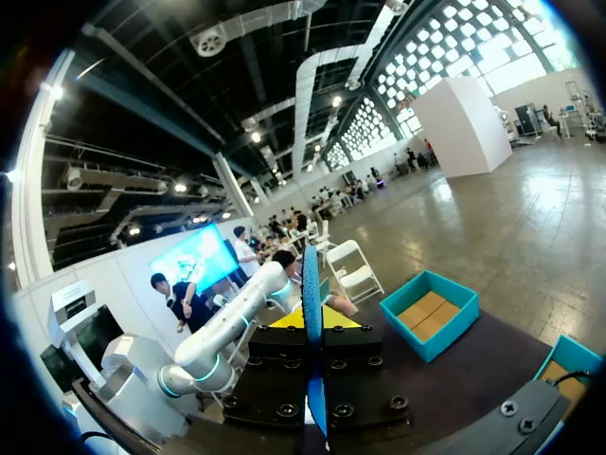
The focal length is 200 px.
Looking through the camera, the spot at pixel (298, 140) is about 7554 millimetres away.
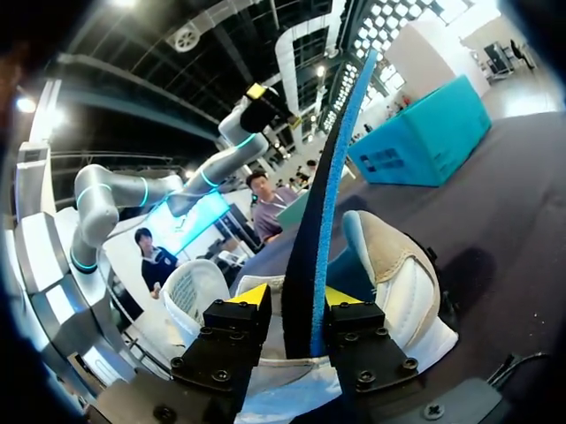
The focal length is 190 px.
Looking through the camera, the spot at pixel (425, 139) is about 228 millimetres away.
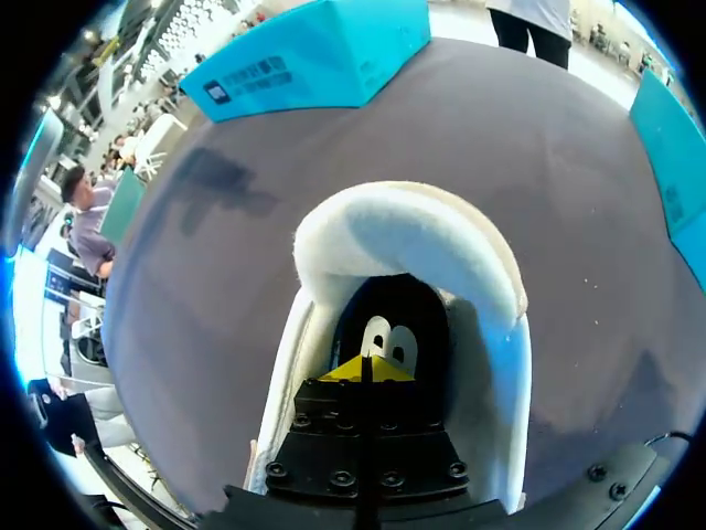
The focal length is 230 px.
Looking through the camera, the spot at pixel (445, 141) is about 174 millimetres away.
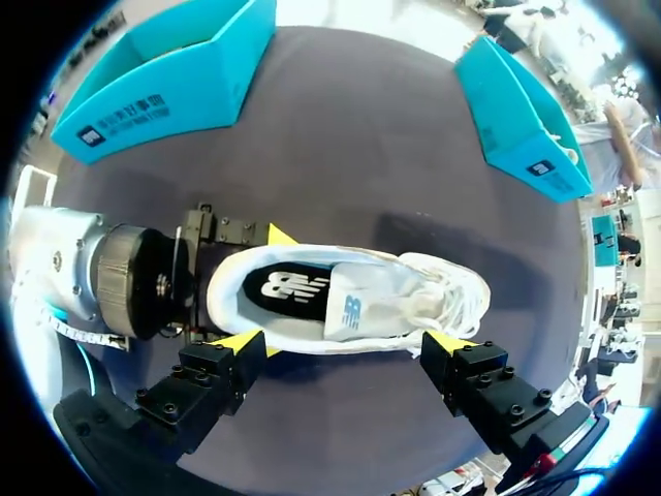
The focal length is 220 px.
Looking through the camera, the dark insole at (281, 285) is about 188 millimetres away.
